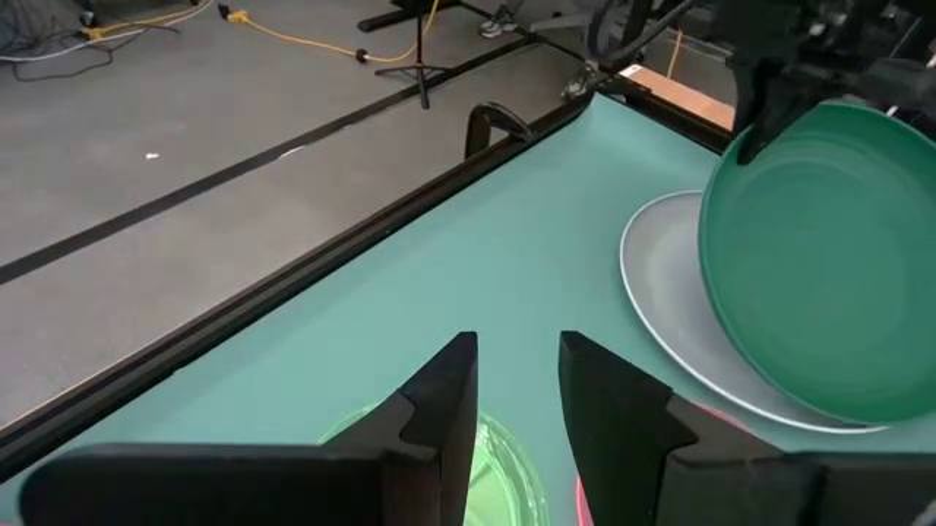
Relative to the end effector, the pale blue plate located at (657, 298) falls on the right.
For the fingertips to be even with the pale blue plate located at (657, 298), the arm must advance 28 cm.
